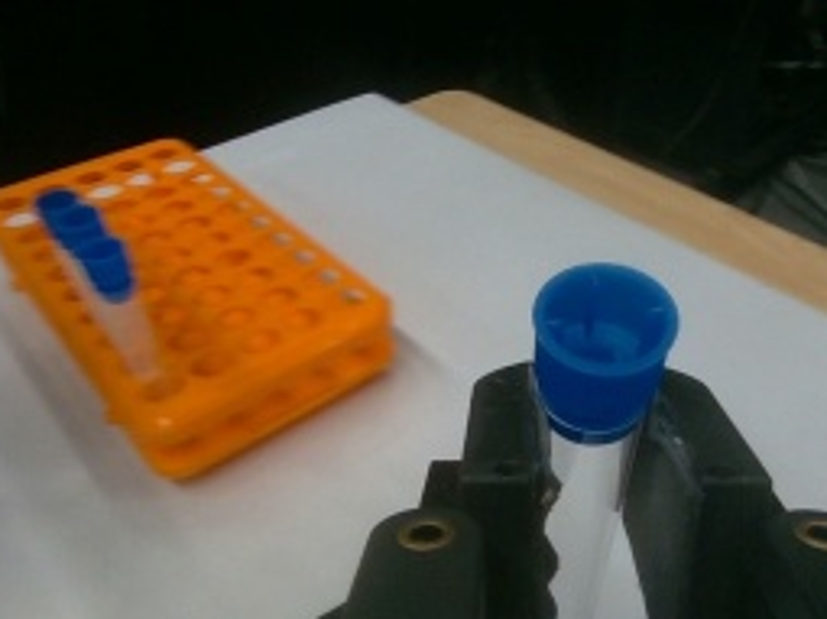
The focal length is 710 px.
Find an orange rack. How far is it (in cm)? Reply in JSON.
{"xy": [270, 322], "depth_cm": 32.1}
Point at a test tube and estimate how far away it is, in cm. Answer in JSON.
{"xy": [604, 306], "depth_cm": 7.9}
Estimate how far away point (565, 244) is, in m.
0.456
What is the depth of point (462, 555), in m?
0.067
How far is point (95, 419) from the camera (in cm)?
34.1
